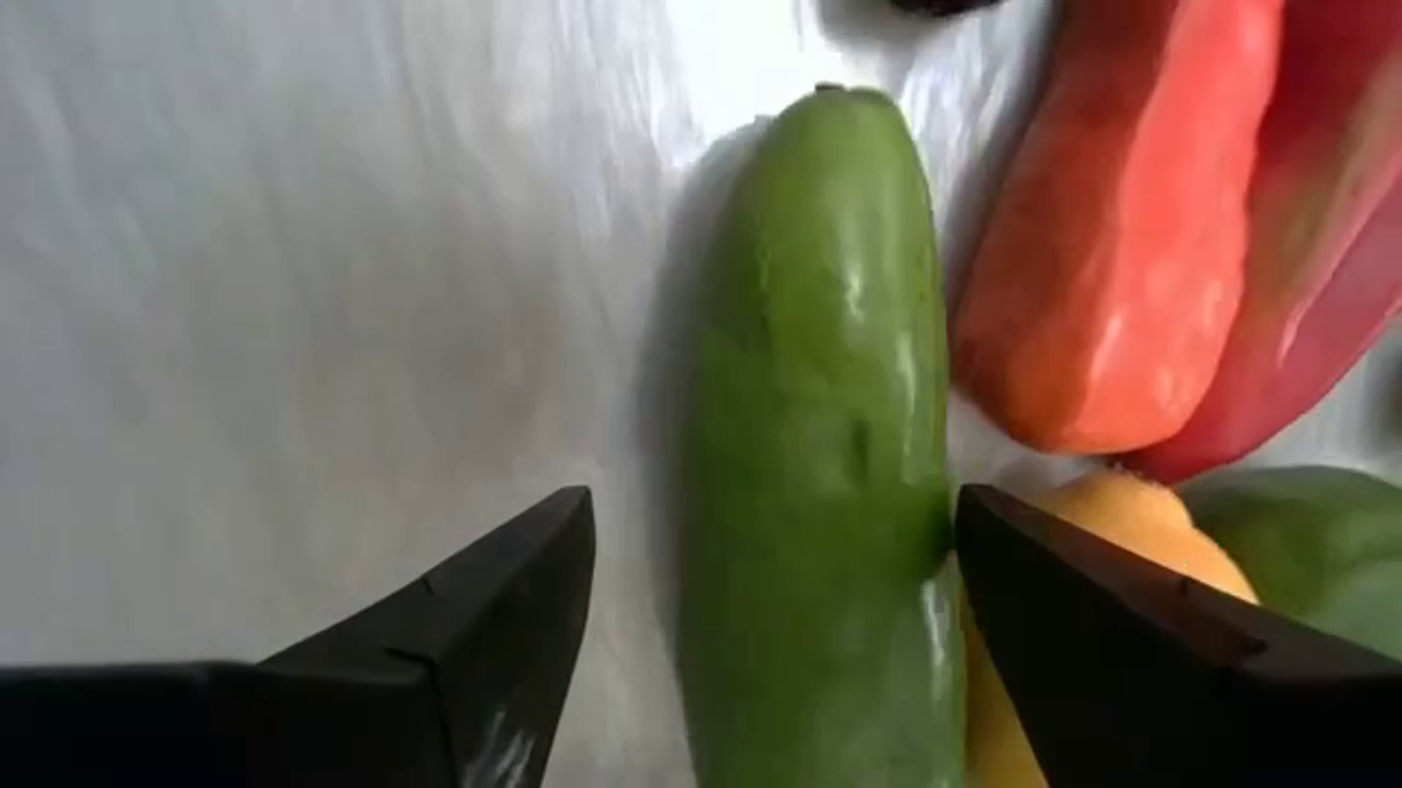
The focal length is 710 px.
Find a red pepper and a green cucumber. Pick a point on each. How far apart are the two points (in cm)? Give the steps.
Red pepper: at (1118, 219), depth ≈ 10.8 cm
Green cucumber: at (822, 416), depth ≈ 10.2 cm
Offset in the image plane ≈ 5.6 cm
Depth offset = 10.8 - 10.2 = 0.6 cm
Distance = sqrt(offset in the image plane^2 + depth offset^2) = sqrt(5.6^2 + 0.6^2) = 5.6 cm
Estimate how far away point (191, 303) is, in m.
0.11
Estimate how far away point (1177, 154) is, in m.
0.11
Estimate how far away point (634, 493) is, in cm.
13.3
